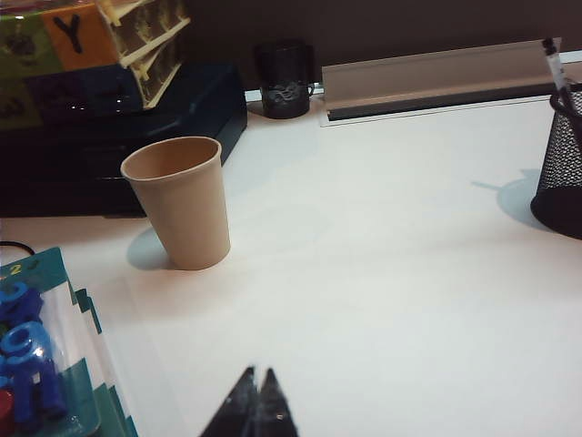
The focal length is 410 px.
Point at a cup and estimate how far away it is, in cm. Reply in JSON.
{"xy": [179, 200], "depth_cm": 30.4}
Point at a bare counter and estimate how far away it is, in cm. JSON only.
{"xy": [364, 274], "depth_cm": 32.0}
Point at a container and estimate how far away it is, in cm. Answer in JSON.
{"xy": [561, 164], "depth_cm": 32.0}
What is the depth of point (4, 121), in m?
0.42
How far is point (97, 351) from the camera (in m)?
0.26
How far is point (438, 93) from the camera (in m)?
0.65
